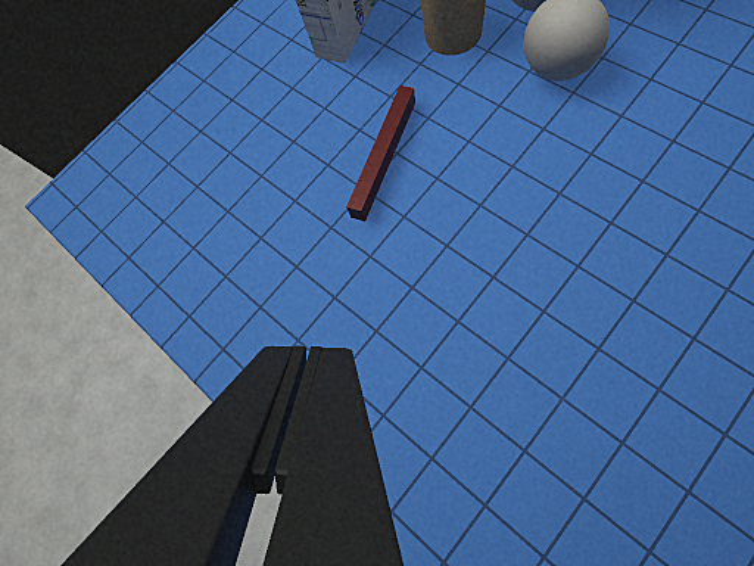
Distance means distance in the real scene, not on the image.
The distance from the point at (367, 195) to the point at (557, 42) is 6.4 inches.
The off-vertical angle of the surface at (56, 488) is 90°.
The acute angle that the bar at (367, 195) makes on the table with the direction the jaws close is 70°.
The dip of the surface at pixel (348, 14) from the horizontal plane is 90°.
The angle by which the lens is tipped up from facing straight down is 21°.
